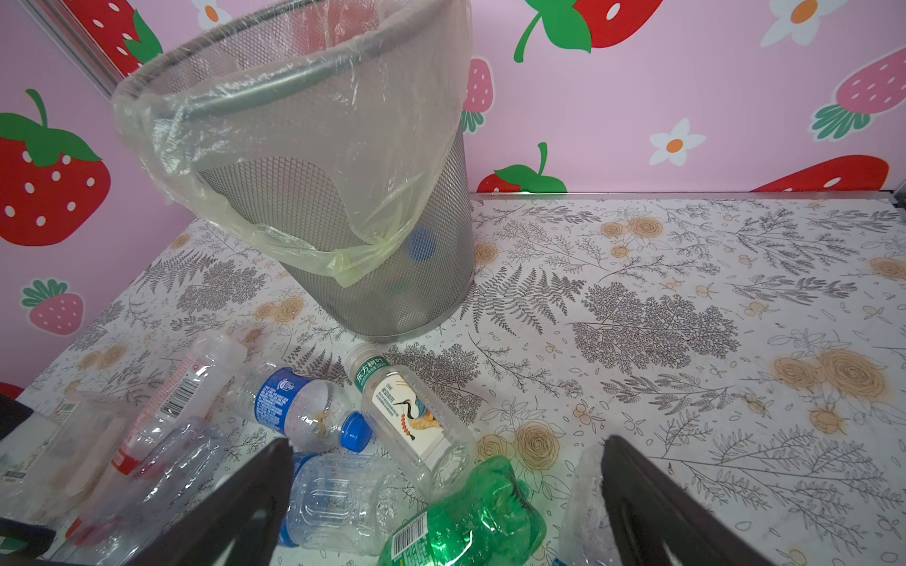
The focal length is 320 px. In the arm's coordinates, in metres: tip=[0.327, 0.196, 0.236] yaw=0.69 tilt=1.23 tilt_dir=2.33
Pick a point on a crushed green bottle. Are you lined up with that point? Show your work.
Crushed green bottle: pixel (471, 520)
Going straight down, the gripper lands at: (492, 533)
Gap right in the picture: about -0.013 m
Gap up in the picture: about 0.007 m
Picture right, in the arm's axes = (cos(yaw), sin(yaw)) = (cos(0.69), sin(0.69)) = (0.771, 0.637)
Picture up, in the arm's axes = (-sin(yaw), cos(yaw)) = (-0.637, 0.771)
Move = gap right * picture right + gap up * picture up = -0.013 * (0.771, 0.637) + 0.007 * (-0.637, 0.771) = (-0.014, -0.003) m
Goal = tip + move = (0.327, 0.196) + (-0.014, -0.003) = (0.313, 0.193) m
Distance to move = sqrt((-0.014)^2 + (-0.003)^2) = 0.014 m
Lined up (within 0.02 m)? 0.014 < 0.02, so yes
